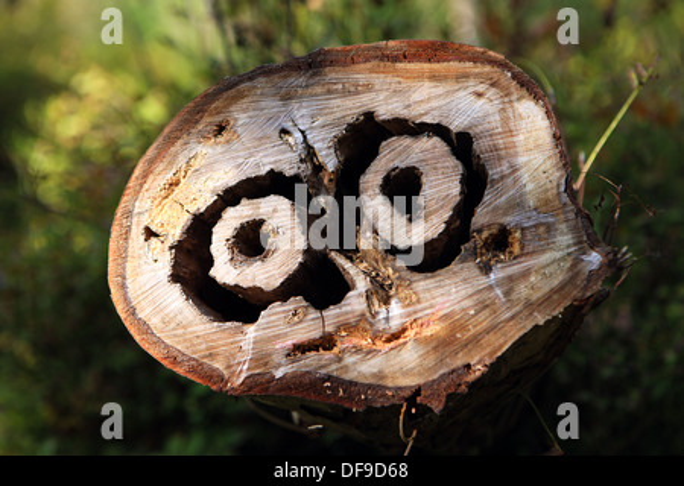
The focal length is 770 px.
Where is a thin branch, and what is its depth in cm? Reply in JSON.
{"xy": [614, 123], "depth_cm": 43.8}
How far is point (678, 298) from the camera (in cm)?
59.2
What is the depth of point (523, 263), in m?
0.355
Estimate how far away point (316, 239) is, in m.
0.385
